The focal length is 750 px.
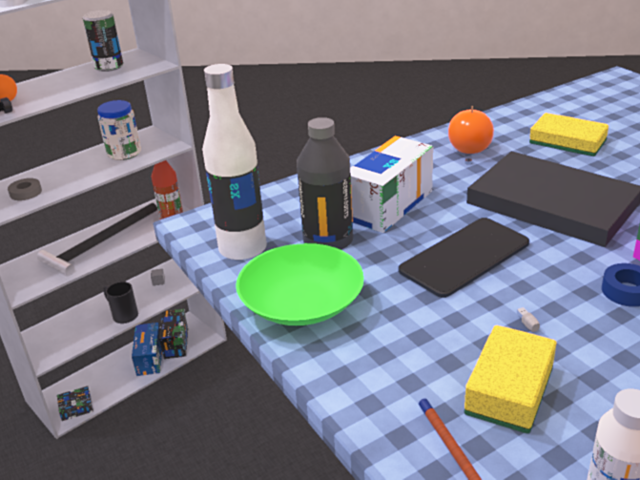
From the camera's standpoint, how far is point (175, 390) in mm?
2037

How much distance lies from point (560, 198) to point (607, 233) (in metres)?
0.085

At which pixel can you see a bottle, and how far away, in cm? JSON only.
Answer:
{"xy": [324, 188], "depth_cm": 87.5}

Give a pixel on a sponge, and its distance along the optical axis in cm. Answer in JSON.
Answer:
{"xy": [568, 134], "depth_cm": 109.9}

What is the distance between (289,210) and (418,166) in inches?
7.14

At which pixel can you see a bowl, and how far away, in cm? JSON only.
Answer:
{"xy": [299, 283], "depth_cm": 86.8}

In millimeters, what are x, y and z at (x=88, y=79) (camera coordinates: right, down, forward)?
(-513, -356, 1694)

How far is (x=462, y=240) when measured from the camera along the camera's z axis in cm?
91.6

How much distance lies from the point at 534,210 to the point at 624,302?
0.180m

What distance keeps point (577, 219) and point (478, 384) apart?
12.94 inches

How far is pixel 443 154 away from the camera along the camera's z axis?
44.27 inches

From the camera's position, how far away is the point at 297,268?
2.886 feet

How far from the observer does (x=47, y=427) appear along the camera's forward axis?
1.954 meters

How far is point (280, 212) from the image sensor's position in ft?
3.316

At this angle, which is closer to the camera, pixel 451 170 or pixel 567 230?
pixel 567 230

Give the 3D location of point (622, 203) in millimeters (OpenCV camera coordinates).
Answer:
(379, -45, 932)

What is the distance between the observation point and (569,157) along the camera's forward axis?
109.3cm

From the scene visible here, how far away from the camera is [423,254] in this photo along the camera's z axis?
0.895 metres
